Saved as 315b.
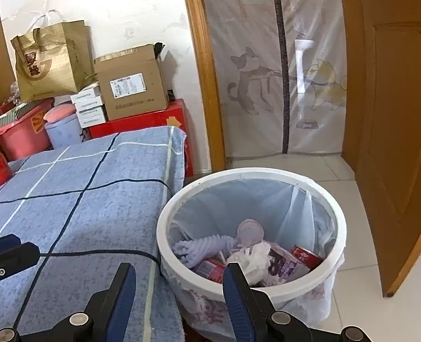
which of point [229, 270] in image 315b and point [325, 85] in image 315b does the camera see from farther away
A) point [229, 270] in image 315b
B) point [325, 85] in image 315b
B
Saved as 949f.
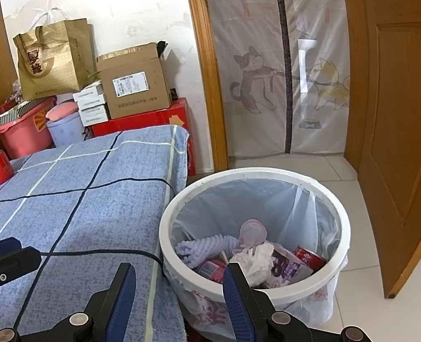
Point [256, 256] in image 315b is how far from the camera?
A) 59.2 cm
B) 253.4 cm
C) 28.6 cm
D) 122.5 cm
C
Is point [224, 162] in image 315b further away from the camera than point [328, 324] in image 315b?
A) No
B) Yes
B
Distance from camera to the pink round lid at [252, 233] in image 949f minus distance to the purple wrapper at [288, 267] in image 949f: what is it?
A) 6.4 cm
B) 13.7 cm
B
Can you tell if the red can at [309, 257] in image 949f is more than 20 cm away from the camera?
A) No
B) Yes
B
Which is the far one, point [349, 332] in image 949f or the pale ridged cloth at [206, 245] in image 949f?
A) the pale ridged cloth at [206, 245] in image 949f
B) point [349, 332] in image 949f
A
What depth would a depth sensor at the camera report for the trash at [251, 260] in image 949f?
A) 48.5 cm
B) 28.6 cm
B
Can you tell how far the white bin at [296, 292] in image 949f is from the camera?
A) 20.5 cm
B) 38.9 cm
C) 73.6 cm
A
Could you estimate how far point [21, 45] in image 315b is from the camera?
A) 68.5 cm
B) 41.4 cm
A
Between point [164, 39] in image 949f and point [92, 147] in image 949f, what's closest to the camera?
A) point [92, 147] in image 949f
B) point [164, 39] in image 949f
A
